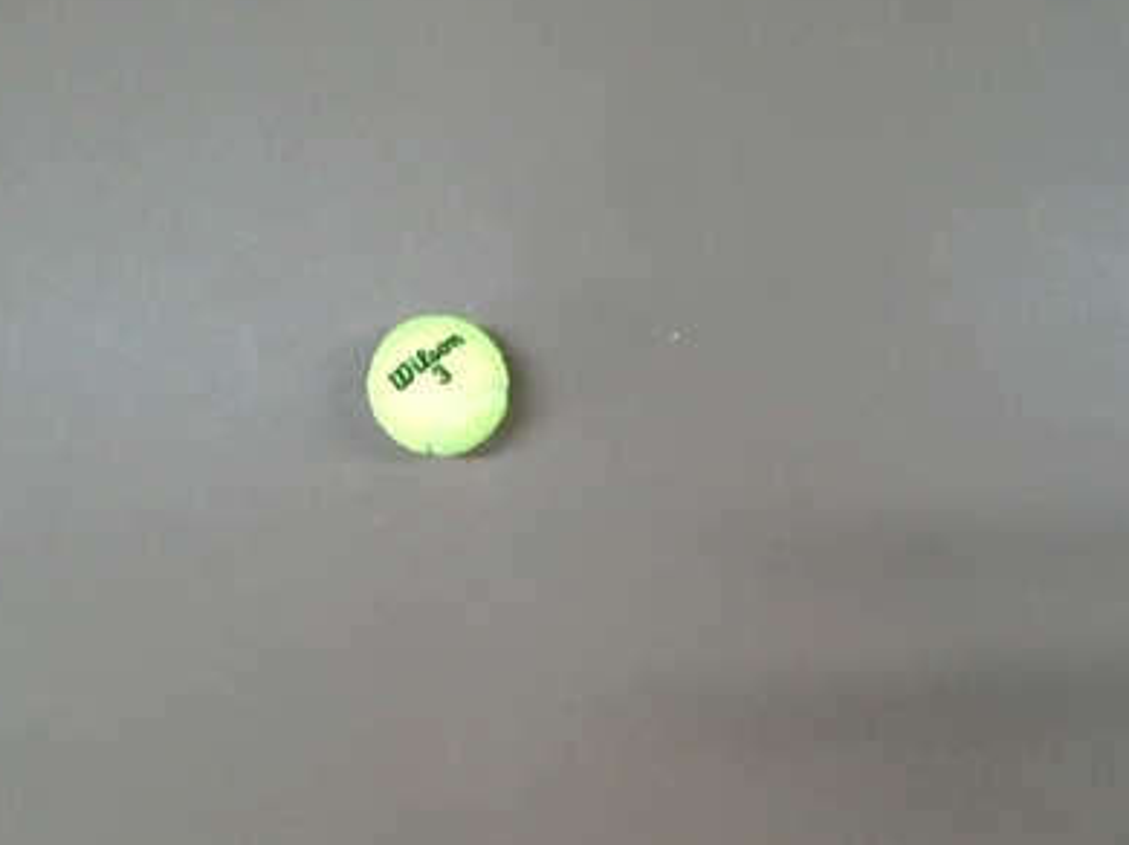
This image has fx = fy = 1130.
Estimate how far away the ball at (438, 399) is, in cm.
53.7
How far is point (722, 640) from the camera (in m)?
0.609
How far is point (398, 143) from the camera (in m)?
0.571
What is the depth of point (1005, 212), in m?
0.575
